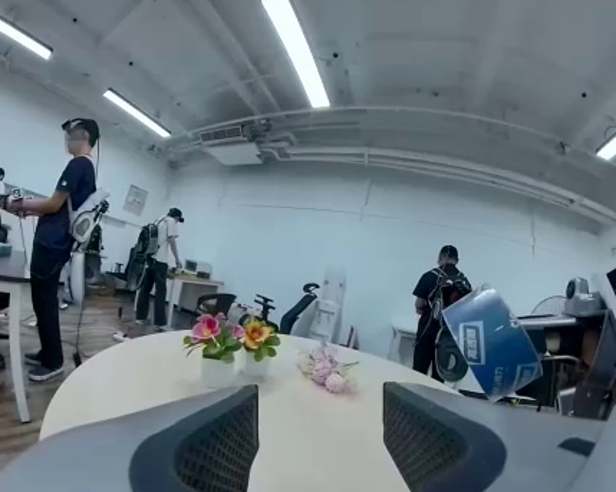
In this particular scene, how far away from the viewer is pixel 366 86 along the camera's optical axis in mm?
2768

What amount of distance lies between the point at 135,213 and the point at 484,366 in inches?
223.78

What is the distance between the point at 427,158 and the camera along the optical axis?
248.7 cm

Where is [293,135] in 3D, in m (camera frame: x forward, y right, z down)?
(3.341, -0.233, -1.745)

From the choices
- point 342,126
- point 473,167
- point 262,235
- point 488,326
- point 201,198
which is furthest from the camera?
point 201,198

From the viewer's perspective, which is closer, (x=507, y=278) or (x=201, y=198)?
(x=507, y=278)

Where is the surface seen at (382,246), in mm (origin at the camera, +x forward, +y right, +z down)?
(2968, 1046, -17)

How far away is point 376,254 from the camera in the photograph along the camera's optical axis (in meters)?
2.960

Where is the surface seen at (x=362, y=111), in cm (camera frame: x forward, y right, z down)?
(297.9, 76.4, -200.6)

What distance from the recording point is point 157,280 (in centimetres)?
269.2

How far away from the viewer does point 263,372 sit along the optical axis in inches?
18.35

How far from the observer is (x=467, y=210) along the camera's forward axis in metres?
2.733

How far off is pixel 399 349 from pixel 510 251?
2.137m

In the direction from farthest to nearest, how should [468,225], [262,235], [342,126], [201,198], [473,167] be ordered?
[201,198] → [262,235] → [342,126] → [468,225] → [473,167]

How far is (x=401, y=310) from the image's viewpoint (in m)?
2.639

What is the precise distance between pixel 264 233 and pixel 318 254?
1022mm

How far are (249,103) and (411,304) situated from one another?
3.690m

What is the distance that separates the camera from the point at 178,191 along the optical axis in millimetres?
4748

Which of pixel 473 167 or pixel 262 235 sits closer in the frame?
pixel 473 167

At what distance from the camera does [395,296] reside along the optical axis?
2718 mm

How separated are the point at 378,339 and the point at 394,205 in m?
1.930

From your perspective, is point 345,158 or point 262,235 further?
point 262,235

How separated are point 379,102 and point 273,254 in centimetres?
282.6
